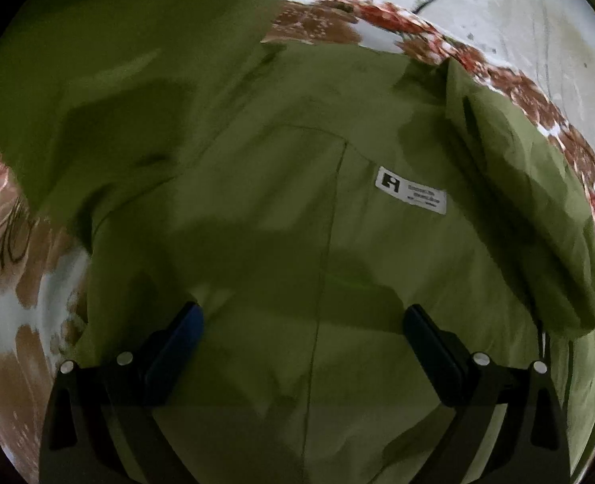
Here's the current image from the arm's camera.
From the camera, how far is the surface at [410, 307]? It's 0.099 m away.
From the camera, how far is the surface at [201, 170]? It's 0.129 m away.
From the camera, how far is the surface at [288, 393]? It's 0.089 m away.
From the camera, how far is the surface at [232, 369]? It's 0.093 m away.
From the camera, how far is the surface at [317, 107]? It's 0.155 m away.
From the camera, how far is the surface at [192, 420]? It's 0.081 m away.
